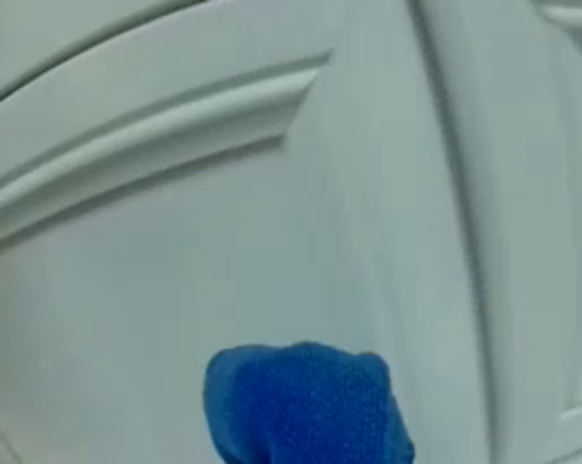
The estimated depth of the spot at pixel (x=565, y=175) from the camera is 9.8 cm.
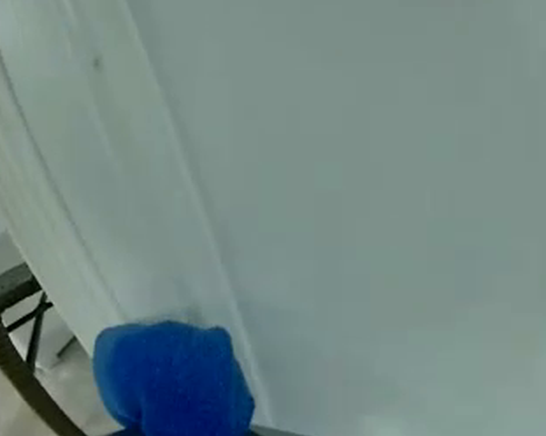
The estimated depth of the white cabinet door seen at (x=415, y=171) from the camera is 6.9 cm.
